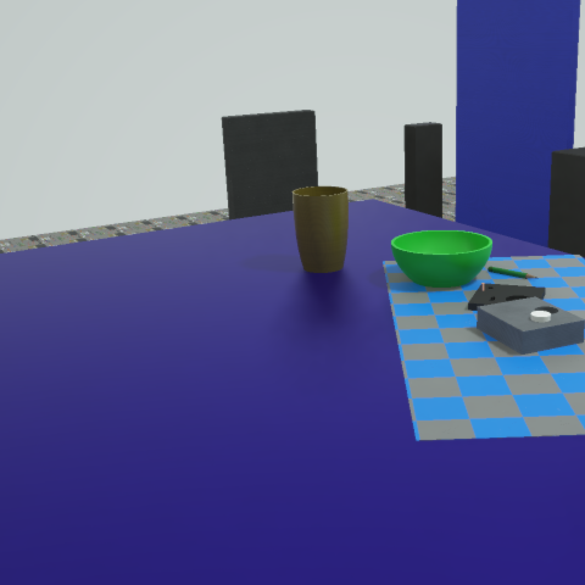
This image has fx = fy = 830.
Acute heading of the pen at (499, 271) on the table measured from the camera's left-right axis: 46°
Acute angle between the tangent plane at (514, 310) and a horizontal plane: 0°
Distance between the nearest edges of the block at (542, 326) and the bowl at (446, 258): 150 mm
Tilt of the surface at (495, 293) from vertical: 88°
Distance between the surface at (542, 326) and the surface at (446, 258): 260 mm
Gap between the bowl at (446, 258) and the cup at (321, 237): 90 mm
